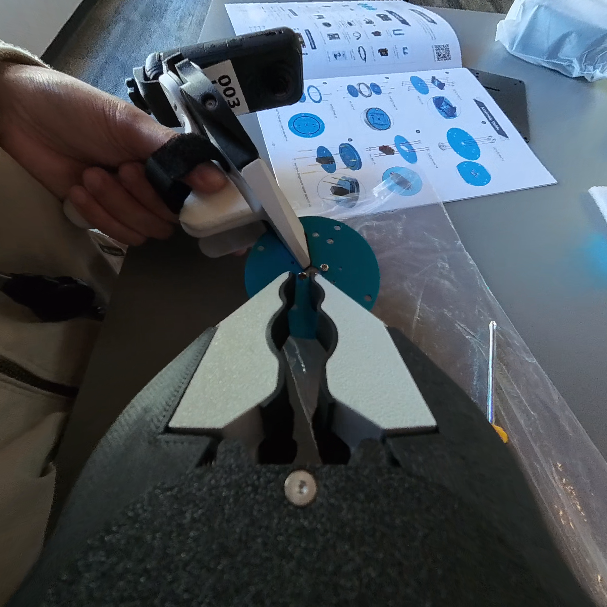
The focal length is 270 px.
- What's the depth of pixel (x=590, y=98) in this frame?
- Roughly 345 millimetres
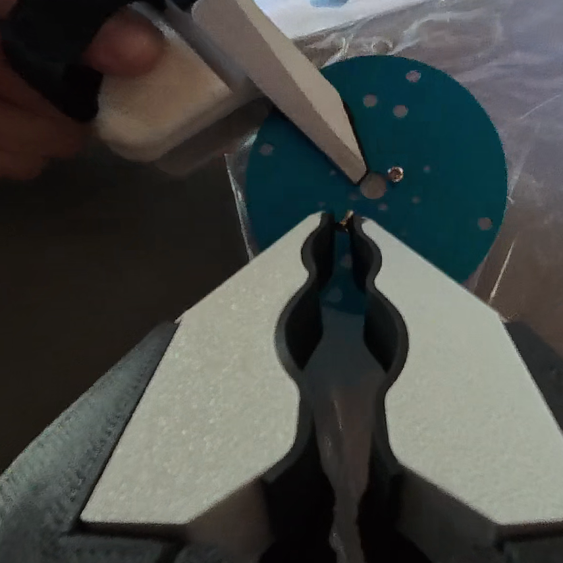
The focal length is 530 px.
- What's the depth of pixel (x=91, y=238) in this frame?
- Roughly 220 millimetres
